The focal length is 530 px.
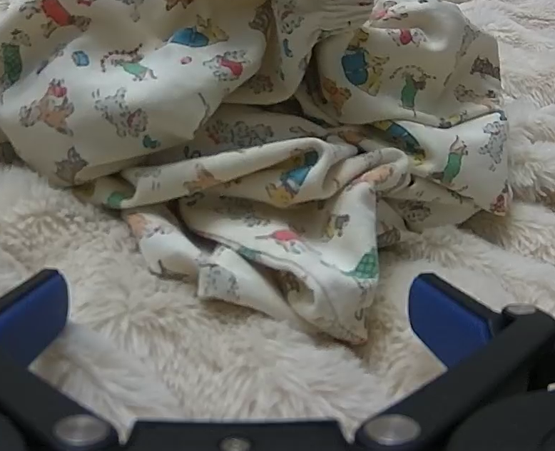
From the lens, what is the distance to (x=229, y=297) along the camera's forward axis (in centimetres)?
17.4

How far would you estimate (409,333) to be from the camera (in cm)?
17.6

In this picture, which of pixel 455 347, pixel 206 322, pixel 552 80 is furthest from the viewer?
pixel 552 80

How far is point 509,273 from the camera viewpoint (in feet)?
0.66

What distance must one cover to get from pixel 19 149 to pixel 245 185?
0.09m

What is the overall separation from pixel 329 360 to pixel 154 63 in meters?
0.13

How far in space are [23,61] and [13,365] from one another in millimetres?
170

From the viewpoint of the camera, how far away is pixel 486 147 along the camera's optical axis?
21.6cm

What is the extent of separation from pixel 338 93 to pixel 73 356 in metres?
0.14

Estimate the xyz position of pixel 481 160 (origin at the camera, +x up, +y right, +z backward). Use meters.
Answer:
(0.026, 0.087, -0.215)

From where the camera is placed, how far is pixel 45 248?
0.18m

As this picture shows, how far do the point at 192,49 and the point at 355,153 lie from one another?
75 mm

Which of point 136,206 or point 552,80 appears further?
point 552,80

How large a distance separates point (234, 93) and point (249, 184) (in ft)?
0.12

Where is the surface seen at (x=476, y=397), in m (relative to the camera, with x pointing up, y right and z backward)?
(-0.024, 0.028, -0.068)

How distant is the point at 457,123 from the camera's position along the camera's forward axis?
227 millimetres

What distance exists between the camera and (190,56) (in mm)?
193

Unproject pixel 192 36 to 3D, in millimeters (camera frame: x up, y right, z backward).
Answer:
(75, -34, -200)

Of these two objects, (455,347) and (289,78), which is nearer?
(455,347)

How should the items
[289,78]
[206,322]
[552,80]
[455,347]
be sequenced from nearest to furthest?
[455,347] < [206,322] < [289,78] < [552,80]

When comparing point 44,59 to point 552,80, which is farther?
point 552,80

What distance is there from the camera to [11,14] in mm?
186

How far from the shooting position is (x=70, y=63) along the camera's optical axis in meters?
0.19
